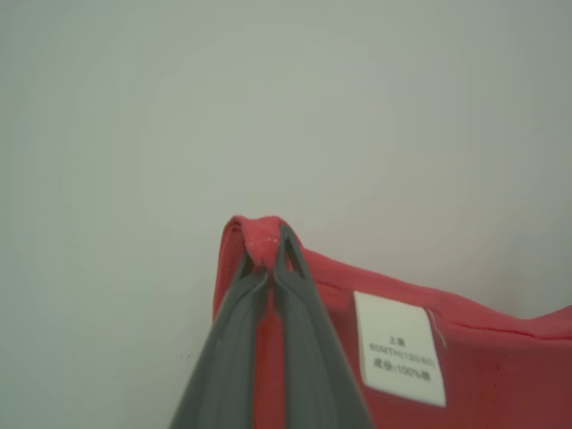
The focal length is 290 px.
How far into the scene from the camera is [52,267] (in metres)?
0.200

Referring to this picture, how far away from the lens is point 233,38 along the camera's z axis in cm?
24.1

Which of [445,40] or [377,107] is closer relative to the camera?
[377,107]

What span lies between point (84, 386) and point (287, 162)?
0.255 metres

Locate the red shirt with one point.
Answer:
(511, 369)

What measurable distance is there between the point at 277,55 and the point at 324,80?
0.159 feet

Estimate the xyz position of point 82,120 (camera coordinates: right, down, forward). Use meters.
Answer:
(-0.150, -0.070, 0.204)

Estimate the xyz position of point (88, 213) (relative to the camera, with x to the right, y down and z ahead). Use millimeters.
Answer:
(-149, -1, 207)

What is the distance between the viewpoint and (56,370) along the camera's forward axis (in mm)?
206

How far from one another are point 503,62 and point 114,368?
0.526 m

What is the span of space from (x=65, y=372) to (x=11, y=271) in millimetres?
91

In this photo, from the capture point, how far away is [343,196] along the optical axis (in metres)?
0.286

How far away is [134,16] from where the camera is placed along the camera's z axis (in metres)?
0.214

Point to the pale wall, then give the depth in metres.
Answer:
(124, 120), 0.213 metres

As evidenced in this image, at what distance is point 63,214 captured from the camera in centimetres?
20.1

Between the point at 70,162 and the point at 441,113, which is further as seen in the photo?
the point at 441,113

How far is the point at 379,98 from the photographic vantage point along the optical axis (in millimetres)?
295

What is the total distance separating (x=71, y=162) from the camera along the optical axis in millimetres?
201

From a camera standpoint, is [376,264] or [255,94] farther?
[376,264]
